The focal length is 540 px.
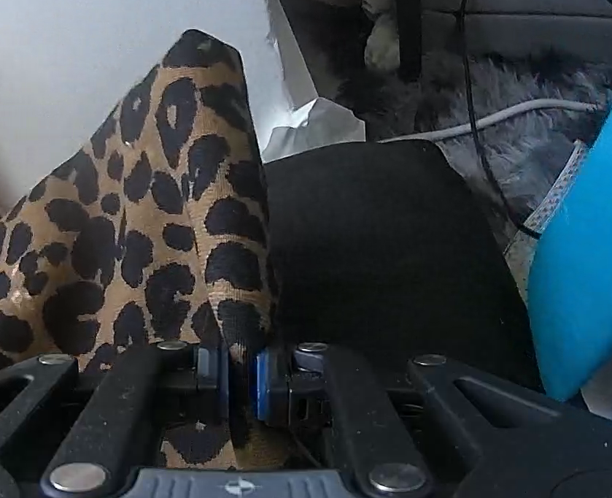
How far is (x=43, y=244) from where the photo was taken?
0.161m

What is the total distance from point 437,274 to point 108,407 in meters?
0.192

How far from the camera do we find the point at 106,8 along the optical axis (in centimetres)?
23.3

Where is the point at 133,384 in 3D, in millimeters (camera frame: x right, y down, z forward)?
(-26, 21, 79)

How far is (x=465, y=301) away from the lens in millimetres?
235

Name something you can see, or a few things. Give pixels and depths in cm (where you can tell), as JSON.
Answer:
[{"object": "black padded chair seat", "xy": [380, 223], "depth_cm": 26.2}, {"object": "single peak", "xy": [204, 60]}]

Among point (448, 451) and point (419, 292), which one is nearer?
point (448, 451)

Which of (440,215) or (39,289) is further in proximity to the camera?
(440,215)

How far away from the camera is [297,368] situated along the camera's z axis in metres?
0.101

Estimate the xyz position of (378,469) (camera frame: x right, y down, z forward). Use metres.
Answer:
(0.009, 0.026, 0.061)

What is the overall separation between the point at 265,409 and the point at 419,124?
34.5 cm

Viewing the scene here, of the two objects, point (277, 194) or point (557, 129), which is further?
point (557, 129)

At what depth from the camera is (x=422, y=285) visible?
0.790ft

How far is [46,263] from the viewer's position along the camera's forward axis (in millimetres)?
161

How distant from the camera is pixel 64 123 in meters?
0.272

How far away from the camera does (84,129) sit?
278 millimetres

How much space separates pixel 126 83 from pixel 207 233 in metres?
0.188

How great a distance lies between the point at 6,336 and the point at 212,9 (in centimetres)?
18.2
